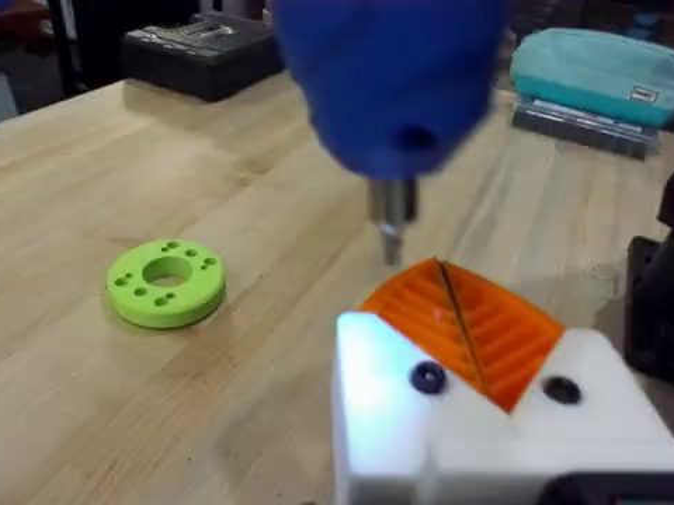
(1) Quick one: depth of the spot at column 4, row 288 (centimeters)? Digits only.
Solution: 38
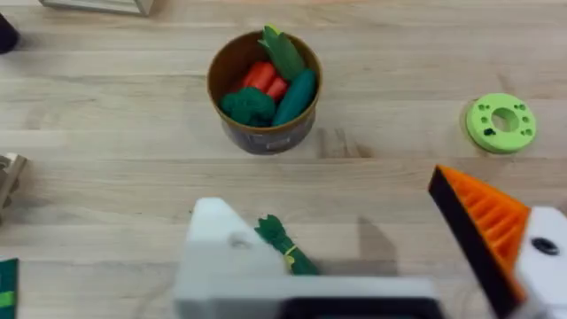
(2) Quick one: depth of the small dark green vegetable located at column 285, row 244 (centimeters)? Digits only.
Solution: 40
